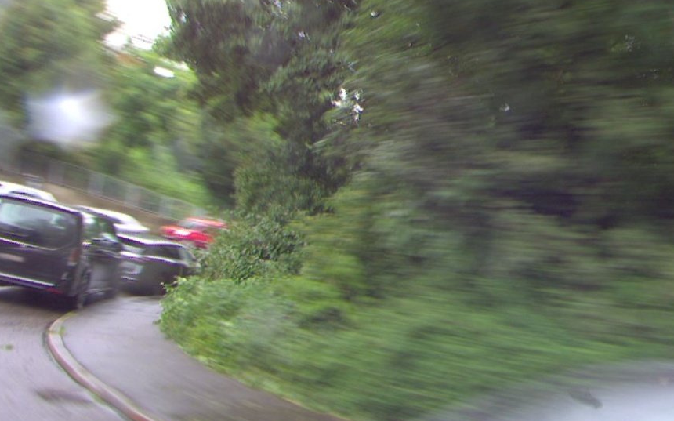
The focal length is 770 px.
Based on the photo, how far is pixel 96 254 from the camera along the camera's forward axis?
49.7 feet

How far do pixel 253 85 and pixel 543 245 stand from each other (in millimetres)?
13848

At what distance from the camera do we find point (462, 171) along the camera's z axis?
25.3 ft

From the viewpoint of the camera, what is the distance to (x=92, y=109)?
40.4m

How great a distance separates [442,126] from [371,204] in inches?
83.8

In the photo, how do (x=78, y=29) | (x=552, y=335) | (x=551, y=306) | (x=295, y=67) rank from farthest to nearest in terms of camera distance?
(x=78, y=29) > (x=295, y=67) > (x=551, y=306) > (x=552, y=335)

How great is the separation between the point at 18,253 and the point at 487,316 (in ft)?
34.1

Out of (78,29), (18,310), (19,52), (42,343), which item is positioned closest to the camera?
(42,343)

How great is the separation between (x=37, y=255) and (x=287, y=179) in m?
5.44

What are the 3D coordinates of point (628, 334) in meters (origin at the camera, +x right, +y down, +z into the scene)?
(2.42, 0.99, 6.15)

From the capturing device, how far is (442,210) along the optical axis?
8218mm

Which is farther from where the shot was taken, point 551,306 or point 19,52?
point 19,52

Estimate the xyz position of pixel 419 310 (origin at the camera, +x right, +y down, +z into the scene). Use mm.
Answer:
(835, 966, 7623)

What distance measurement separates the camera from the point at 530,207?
8.36m

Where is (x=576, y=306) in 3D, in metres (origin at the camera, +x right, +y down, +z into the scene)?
(2.09, 0.81, 6.53)

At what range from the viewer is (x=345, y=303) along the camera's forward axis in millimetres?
10496

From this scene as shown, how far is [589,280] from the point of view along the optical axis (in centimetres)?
692

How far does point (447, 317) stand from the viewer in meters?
6.92

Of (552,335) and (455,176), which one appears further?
(455,176)

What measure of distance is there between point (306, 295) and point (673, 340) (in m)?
5.31

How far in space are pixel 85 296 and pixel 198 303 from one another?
509 centimetres

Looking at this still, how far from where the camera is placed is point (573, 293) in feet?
25.7
